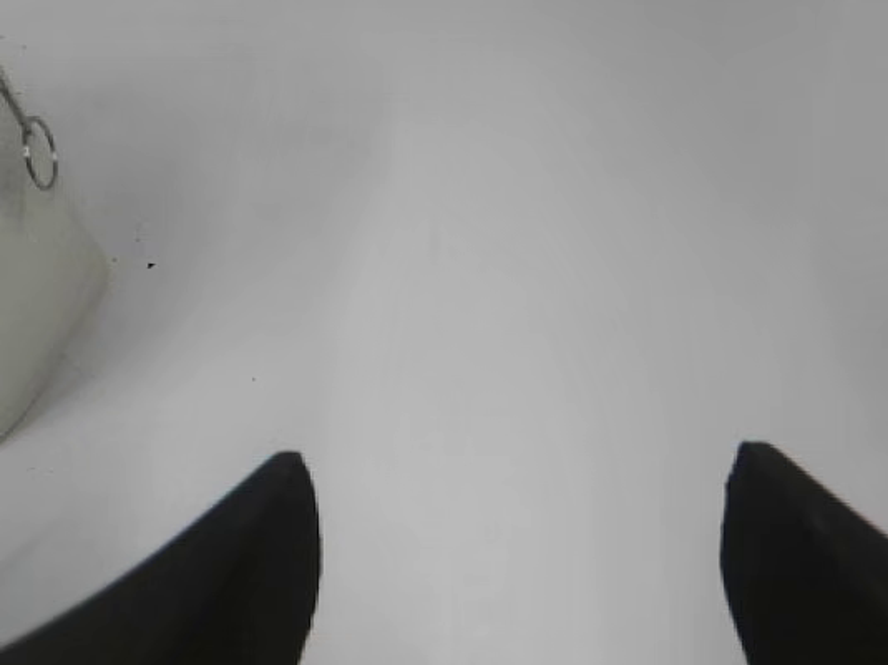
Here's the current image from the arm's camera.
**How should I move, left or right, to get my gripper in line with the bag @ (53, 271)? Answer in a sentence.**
To line up with the bag @ (53, 271), the gripper must shift left.

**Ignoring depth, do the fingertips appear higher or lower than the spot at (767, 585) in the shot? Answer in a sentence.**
In the shot, the fingertips appear higher than the spot at (767, 585).

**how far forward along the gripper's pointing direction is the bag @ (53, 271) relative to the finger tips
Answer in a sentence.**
Along where the gripper points, the separation between its tips and the bag @ (53, 271) is 9.6 inches.

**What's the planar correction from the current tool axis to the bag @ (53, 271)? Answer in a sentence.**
In the gripper's own frame, pointing the fingers straight at the bag @ (53, 271) calls for a shift of 7.9 inches to the left and 1.8 inches down.

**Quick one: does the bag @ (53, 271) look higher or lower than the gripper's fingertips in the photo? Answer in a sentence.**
In the photo, the bag @ (53, 271) appears higher than the gripper's fingertips.

